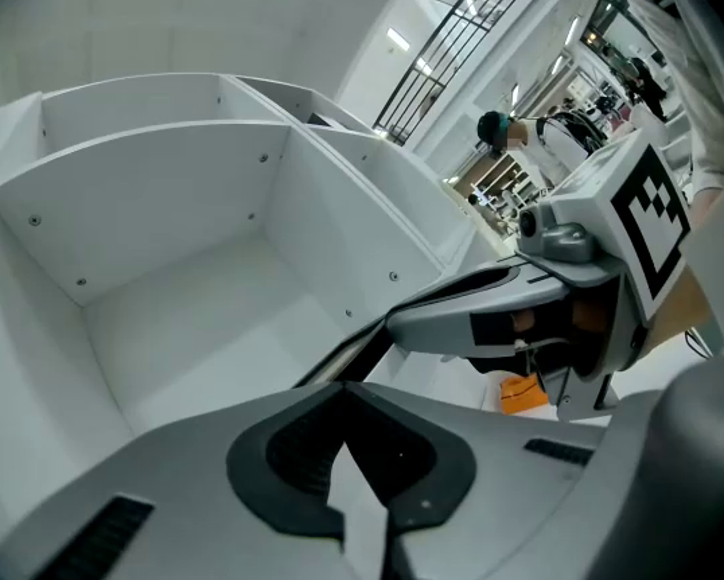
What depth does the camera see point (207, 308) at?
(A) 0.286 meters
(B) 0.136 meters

A

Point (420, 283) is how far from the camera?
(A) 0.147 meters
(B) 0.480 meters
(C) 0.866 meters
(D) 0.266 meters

D

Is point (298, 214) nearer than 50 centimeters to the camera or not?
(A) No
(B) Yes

B

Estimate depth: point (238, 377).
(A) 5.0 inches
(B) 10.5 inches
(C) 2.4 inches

B

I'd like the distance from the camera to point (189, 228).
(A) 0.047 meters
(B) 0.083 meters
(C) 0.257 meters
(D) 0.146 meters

C

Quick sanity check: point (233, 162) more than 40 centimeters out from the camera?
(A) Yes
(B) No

B

